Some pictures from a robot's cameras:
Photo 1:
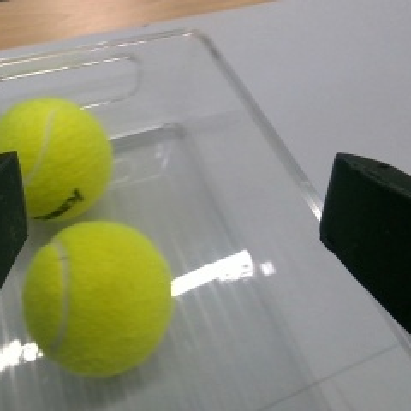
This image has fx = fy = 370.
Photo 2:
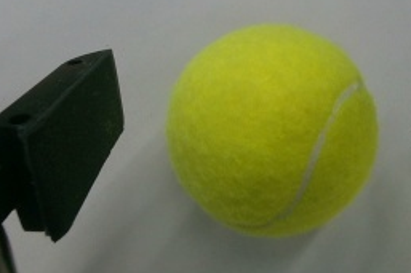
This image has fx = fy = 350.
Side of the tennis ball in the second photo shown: right.
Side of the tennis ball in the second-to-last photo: left.
